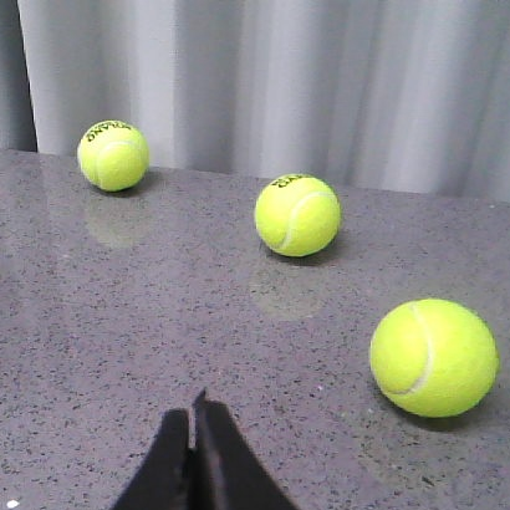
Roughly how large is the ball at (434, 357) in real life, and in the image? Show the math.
Real span ≈ 6.5 cm
Edges: (434, 299), (434, 417)
Span in the image = 417 − 299 = 118 px
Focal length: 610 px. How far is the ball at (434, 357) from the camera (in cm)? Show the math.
Distance from the camera = focal length × real span ÷ span in the image = 610 × 6.5 ÷ 118 = 33.6 cm
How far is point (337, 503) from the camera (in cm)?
30.1
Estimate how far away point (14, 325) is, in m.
0.422
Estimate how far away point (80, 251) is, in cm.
50.7
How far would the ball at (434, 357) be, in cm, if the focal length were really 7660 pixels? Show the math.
Distance from the camera = focal length × real span ÷ span in the image = 7660 × 6.5 ÷ 118 = 421.9 cm
